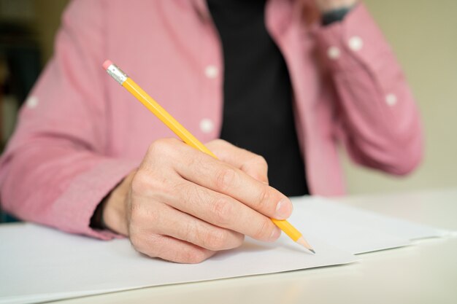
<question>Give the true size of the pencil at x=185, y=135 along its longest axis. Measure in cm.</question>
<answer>17.0 cm</answer>
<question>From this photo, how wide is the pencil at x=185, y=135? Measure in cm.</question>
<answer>0.6 cm</answer>
